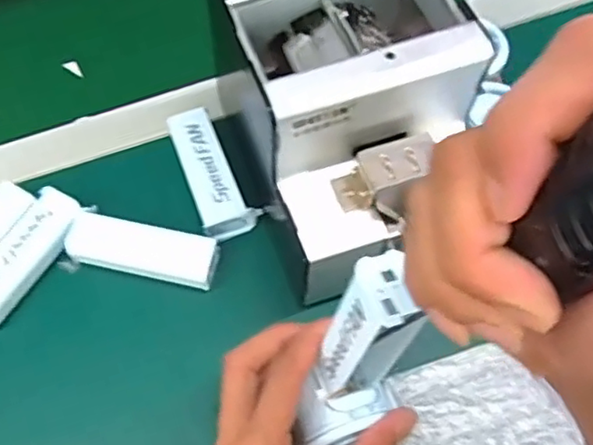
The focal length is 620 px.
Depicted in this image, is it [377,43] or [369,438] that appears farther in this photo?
[377,43]

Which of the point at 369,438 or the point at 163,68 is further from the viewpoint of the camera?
the point at 163,68

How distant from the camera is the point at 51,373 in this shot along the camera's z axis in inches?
15.31

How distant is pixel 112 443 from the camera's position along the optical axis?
0.38 m

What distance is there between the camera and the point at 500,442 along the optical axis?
38.4 centimetres

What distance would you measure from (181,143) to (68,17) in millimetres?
398

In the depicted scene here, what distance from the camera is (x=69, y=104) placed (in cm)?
77.0

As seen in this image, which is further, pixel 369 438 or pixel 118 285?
pixel 118 285

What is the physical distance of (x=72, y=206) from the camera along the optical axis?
426 millimetres

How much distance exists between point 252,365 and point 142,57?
1.843 ft

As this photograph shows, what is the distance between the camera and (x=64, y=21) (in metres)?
0.74

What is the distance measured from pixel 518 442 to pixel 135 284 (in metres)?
0.26

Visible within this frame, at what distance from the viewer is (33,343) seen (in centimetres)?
39.8

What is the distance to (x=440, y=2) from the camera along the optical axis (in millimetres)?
362

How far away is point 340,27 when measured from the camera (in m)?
0.36

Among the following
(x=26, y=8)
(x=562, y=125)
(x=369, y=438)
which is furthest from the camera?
(x=26, y=8)

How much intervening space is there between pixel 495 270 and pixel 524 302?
0.01 meters

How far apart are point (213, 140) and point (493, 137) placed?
31.6 cm

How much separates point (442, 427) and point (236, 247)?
0.17 meters

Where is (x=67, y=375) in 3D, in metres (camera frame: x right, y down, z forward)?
(-0.149, 0.100, 0.389)

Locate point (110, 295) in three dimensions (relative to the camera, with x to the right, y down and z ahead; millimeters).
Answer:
(-127, 50, 409)

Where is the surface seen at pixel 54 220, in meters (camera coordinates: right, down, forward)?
(-0.171, -0.002, 0.421)

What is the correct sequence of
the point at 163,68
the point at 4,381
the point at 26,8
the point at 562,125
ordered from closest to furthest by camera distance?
1. the point at 562,125
2. the point at 4,381
3. the point at 26,8
4. the point at 163,68
